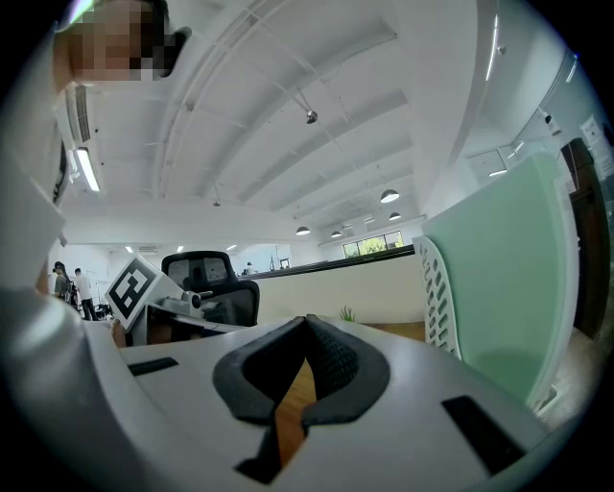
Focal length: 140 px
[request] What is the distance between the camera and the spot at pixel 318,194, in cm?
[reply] 494.6
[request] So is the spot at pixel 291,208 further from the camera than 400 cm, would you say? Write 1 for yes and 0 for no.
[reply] 1
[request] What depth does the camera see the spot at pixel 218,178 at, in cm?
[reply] 313.2
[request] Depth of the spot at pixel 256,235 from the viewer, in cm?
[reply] 551.3
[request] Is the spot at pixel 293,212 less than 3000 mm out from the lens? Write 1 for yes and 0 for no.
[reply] 0
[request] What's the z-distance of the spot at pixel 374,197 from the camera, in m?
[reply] 5.363
